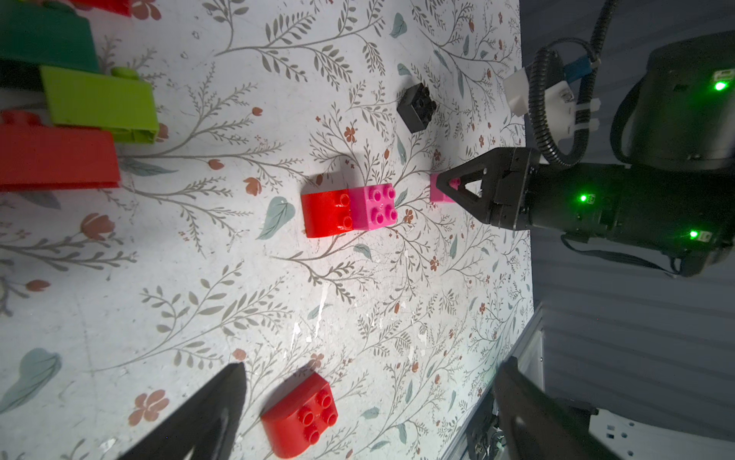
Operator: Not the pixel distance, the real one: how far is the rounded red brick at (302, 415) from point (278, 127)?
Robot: 7 inches.
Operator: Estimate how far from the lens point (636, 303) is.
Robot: 21 inches.
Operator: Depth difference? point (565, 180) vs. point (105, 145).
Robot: 5 inches.
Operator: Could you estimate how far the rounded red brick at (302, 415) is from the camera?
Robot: 7 inches.
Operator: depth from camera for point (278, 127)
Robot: 7 inches.
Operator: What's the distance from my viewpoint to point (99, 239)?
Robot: 5 inches.
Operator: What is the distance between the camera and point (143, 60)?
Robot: 5 inches.
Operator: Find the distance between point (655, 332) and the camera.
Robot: 20 inches.
